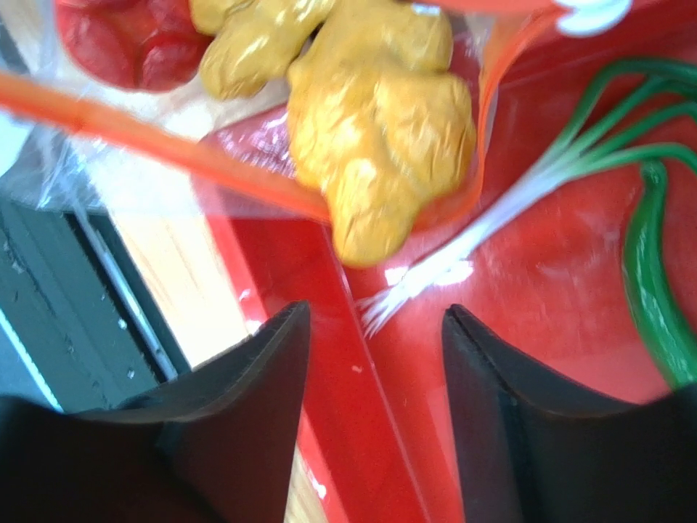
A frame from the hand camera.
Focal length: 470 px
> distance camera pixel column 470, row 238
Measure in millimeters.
Its depth is about 240 mm.
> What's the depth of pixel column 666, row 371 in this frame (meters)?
Approximately 0.216 m.
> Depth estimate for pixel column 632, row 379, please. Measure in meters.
Roughly 0.244 m from the viewpoint.
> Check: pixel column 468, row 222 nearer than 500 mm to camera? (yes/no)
yes
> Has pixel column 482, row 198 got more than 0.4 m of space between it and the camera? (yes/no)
no
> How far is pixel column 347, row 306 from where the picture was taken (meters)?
Pixel column 347, row 306 sits about 0.287 m away.
